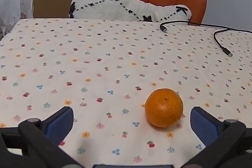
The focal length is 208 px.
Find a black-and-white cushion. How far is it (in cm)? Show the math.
Location: (129, 10)
Endpoints: (71, 4), (190, 10)
Span in the image = sqrt((190 - 71)^2 + (10 - 4)^2) = 119 px
Real span ≈ 47.3 cm
Depth = focal length * real span / span in the image = 208 * 47.3 / 119 = 82.7 cm
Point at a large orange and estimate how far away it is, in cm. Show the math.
Location: (164, 107)
Endpoints: (161, 88), (166, 128)
Span in the image = sqrt((166 - 161)^2 + (128 - 88)^2) = 40 px
Real span ≈ 4.3 cm
Depth = focal length * real span / span in the image = 208 * 4.3 / 40 = 22.4 cm
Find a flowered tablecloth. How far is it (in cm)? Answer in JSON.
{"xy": [107, 64], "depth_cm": 30.7}
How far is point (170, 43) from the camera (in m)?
0.40
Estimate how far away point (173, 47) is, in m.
0.40
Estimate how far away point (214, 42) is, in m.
0.46
